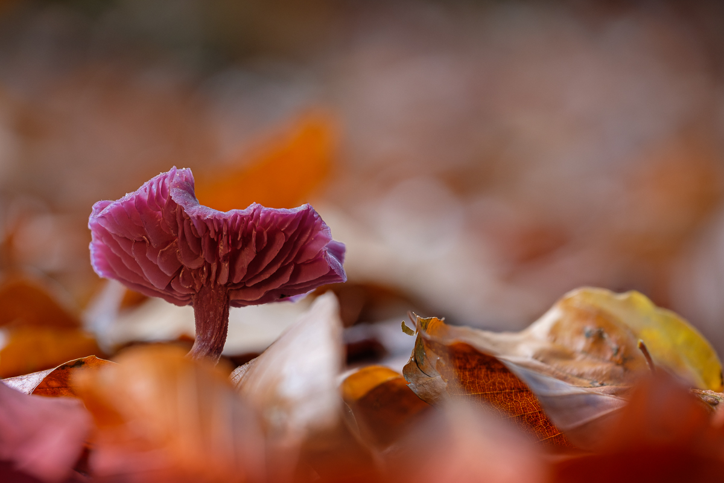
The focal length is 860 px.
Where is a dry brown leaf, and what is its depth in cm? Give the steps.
Location: (473, 381)
Endpoints: (415, 346), (569, 443)
Size in pixels = √((569 - 415)² + (443 - 346)²) = 182 px
Actual size ≈ 2.3 cm
Distance from the camera = focal length · actual size / size in pixels = 860 · 2.3 / 182 = 10.9 cm
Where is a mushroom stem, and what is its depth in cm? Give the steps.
Location: (210, 322)
Endpoints: (206, 357), (214, 284)
Size in pixels = √((214 - 206)² + (357 - 284)²) = 73 px
Actual size ≈ 1.1 cm
Distance from the camera = focal length · actual size / size in pixels = 860 · 1.1 / 73 = 13.0 cm
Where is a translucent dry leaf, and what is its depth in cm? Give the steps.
Location: (381, 404)
Endpoints: (354, 372), (405, 432)
Size in pixels = √((405 - 354)² + (432 - 372)²) = 79 px
Actual size ≈ 1.0 cm
Distance from the camera = focal length · actual size / size in pixels = 860 · 1.0 / 79 = 10.9 cm
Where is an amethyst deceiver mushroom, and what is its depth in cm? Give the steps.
Location: (210, 251)
Endpoints: (93, 236), (342, 271)
Size in pixels = √((342 - 93)² + (271 - 236)²) = 251 px
Actual size ≈ 3.6 cm
Distance from the camera = focal length · actual size / size in pixels = 860 · 3.6 / 251 = 12.3 cm
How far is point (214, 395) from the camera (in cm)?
9.0
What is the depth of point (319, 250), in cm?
12.1
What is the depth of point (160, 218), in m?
0.120
